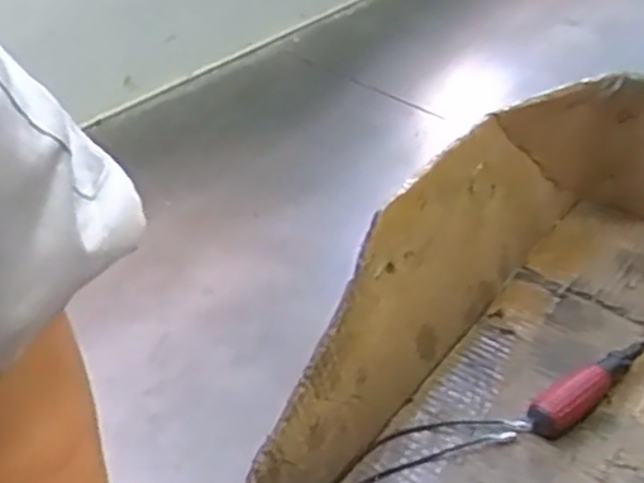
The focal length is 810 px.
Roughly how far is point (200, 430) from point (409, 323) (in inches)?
41.31

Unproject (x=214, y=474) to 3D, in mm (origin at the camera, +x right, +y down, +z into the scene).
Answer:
(-203, 441, 1534)

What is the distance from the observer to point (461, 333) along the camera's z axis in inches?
27.31

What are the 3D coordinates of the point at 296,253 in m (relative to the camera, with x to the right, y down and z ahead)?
(-0.060, 0.029, 1.928)

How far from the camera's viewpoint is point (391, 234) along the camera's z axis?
60.8 centimetres

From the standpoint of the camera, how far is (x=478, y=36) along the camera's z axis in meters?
2.71

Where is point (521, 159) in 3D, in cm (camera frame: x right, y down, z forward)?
(18.4, -7.5, 73.9)

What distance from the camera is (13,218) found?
0.782 ft

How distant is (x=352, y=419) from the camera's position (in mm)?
589

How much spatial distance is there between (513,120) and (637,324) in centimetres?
22.0

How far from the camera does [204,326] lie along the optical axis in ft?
5.72

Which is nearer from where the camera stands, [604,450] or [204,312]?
[604,450]

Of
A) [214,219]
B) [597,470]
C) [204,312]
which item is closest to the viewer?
[597,470]

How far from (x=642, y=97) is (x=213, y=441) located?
1107 mm

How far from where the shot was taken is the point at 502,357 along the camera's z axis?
2.228 ft

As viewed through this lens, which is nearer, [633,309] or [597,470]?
[597,470]

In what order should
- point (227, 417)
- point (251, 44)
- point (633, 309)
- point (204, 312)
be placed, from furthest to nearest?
point (251, 44) > point (204, 312) > point (227, 417) > point (633, 309)

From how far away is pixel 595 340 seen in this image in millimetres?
695

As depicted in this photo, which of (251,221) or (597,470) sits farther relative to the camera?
(251,221)

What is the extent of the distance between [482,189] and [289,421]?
0.28 metres

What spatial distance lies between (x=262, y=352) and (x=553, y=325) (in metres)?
1.05

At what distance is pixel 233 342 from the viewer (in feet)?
5.60

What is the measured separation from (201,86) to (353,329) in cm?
199.6
